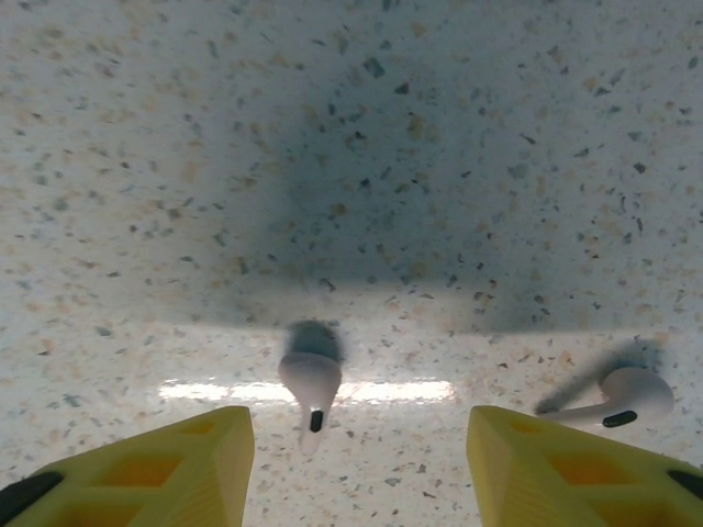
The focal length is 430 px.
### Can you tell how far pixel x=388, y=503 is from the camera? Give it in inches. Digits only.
5.1

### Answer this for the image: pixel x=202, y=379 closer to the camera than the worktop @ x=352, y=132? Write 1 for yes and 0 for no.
0

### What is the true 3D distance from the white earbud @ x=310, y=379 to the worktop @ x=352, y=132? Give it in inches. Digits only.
2.3

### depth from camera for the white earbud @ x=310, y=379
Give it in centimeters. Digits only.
10.5

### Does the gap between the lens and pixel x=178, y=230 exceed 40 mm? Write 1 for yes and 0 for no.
1

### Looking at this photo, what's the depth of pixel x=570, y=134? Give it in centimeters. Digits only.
9.6

